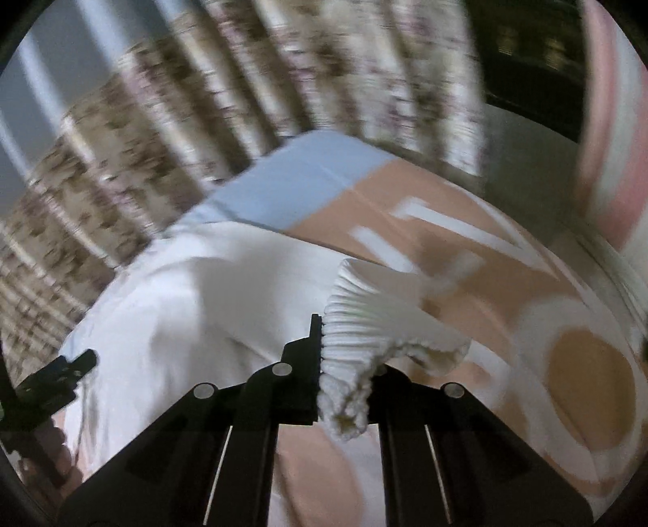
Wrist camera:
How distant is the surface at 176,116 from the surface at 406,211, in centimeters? roughly 51.2 cm
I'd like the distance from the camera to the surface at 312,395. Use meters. Roughly 0.068 m from the viewpoint.
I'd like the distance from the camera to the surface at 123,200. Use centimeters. 44.9 cm or so.
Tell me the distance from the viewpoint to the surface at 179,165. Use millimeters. About 559 mm from the camera.
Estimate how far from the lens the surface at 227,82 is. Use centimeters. Around 41.5 cm.
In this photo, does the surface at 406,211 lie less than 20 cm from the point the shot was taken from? No.
